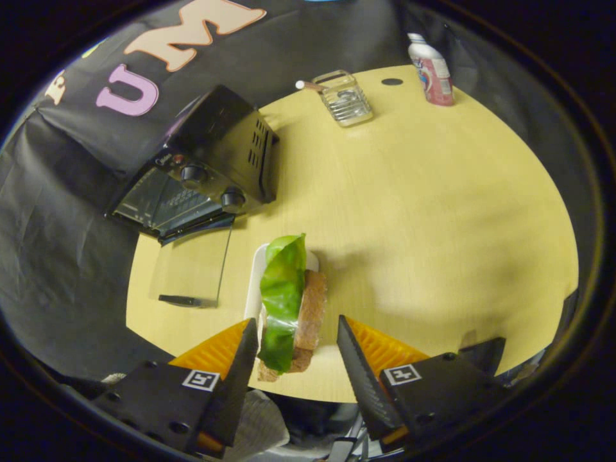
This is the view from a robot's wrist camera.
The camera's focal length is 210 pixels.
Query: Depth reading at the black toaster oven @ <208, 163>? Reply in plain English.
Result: From the lens, the black toaster oven @ <208, 163> is about 230 mm away.
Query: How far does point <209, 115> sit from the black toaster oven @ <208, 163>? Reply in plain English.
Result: Measured in 3D, the distance from the black toaster oven @ <208, 163> to point <209, 115> is 106 mm.
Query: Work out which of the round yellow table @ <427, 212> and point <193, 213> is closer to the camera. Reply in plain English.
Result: Of point <193, 213> and the round yellow table @ <427, 212>, the one nearer the lens is the round yellow table @ <427, 212>.
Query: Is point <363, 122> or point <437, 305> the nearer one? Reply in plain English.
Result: From the camera's viewpoint, the closer of point <363, 122> and point <437, 305> is point <437, 305>.
